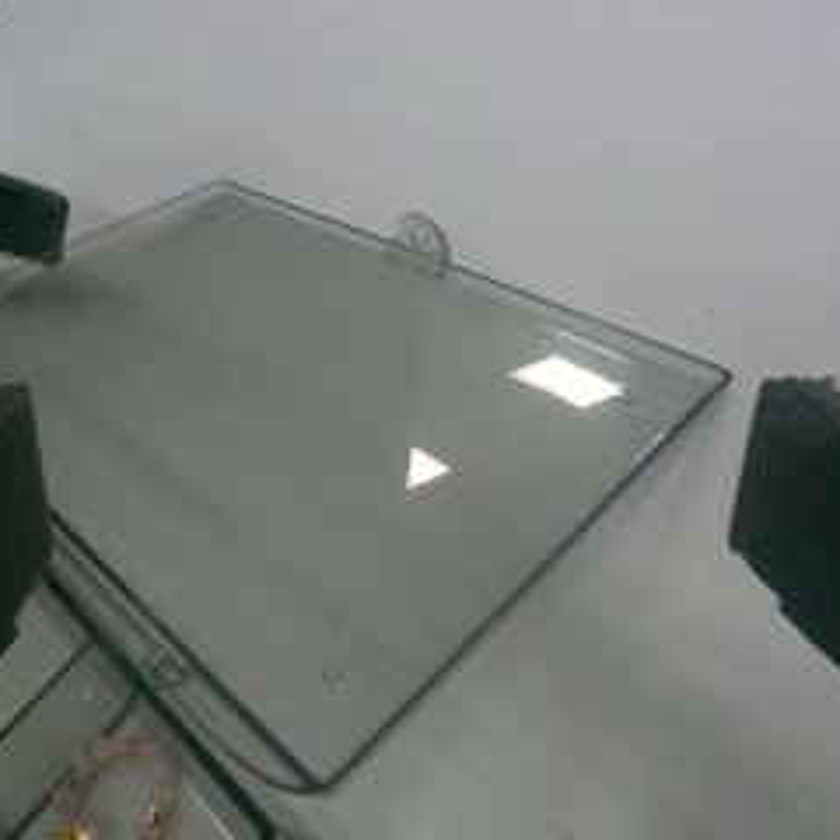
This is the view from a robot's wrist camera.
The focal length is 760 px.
In the real world, how wide is the lid, in centimetres?

13.9

I want to know how far the lid is from the camera. Answer in centimetres.

19.2

